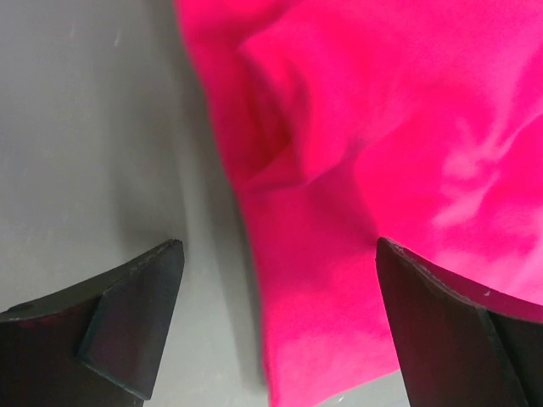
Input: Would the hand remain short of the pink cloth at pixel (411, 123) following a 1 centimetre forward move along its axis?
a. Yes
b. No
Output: a
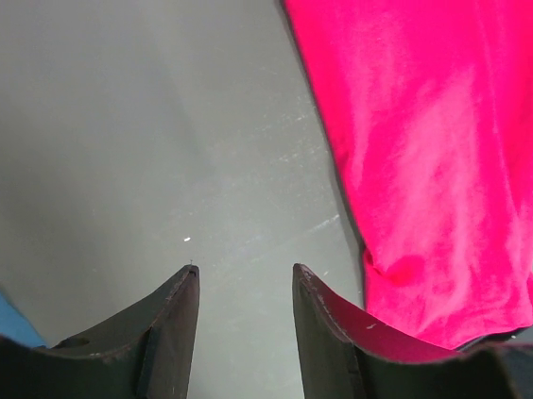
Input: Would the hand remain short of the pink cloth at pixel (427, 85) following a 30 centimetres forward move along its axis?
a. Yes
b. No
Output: b
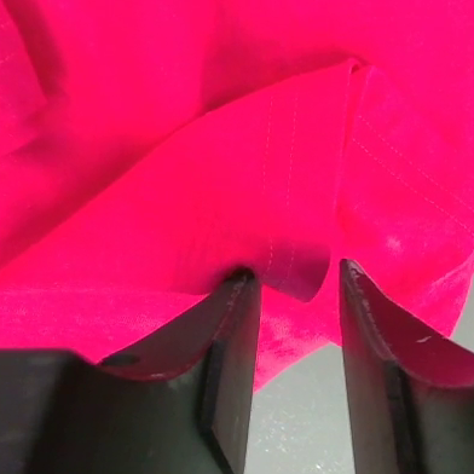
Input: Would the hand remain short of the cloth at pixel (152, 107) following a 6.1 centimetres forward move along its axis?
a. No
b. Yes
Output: a
